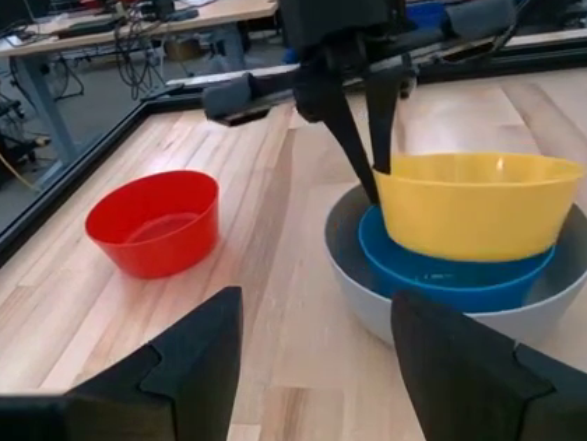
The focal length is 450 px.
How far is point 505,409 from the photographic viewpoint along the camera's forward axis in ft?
0.20

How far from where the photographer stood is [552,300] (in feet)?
0.73

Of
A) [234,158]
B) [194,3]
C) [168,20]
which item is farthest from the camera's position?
[194,3]

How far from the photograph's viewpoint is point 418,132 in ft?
1.73

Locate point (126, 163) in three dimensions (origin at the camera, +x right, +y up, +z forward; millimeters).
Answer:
(-218, 75, 585)

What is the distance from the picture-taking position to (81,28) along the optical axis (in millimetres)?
2046

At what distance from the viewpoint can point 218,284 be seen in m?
0.36

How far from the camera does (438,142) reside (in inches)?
19.65

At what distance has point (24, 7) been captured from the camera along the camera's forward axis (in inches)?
155.84

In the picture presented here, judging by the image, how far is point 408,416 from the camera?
245 mm

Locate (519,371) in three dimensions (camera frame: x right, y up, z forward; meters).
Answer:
(0.032, -0.022, 0.065)

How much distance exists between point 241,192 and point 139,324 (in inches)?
7.35

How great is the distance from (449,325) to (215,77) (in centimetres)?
77.3

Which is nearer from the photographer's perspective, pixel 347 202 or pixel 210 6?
pixel 347 202

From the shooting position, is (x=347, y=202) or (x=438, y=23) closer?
(x=438, y=23)

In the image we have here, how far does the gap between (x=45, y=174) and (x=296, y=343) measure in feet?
9.45

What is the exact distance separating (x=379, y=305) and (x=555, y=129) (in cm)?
35.2

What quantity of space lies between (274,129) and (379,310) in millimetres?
388

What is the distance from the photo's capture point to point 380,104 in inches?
11.15

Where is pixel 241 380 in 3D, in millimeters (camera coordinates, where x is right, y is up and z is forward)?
(-33, -100, 280)

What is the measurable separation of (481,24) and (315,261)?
198 millimetres

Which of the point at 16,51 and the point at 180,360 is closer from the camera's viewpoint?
the point at 180,360

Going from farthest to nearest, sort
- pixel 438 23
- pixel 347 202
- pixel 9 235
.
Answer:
pixel 9 235, pixel 347 202, pixel 438 23
